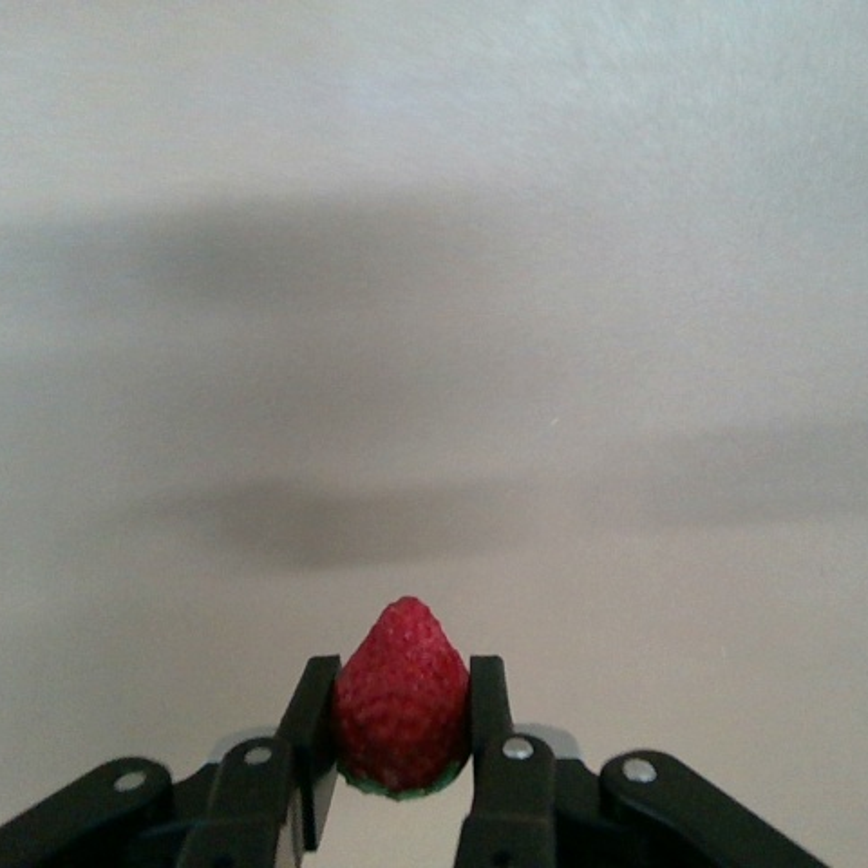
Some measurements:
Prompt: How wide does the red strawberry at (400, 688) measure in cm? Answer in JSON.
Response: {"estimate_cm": 2.6}

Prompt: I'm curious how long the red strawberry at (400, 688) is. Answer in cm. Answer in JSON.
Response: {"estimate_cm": 3.8}

